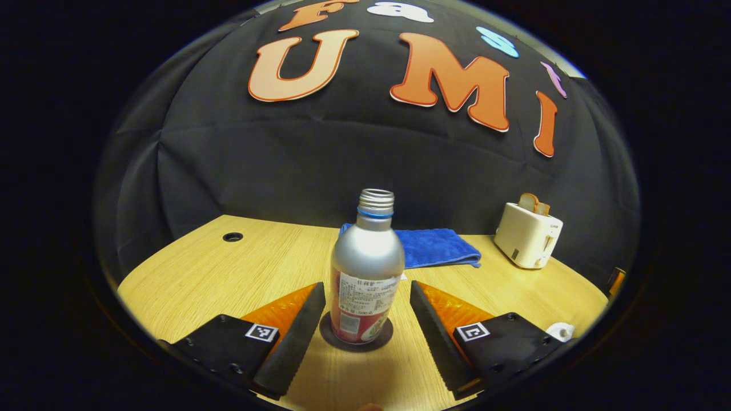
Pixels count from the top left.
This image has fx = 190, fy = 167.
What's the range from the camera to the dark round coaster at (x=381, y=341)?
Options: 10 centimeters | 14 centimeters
14 centimeters

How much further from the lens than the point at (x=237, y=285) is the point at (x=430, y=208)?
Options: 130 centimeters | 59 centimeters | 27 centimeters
27 centimeters

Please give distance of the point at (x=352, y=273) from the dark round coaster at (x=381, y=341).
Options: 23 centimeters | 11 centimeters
11 centimeters

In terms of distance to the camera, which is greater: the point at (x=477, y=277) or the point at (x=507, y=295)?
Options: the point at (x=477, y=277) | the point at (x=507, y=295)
the point at (x=477, y=277)

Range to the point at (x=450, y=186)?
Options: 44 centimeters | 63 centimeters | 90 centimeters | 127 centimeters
44 centimeters

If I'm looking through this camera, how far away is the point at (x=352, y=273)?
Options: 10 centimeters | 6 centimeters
10 centimeters

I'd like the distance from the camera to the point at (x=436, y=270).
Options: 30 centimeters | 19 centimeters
30 centimeters

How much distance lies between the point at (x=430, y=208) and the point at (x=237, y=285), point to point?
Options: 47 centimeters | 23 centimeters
47 centimeters

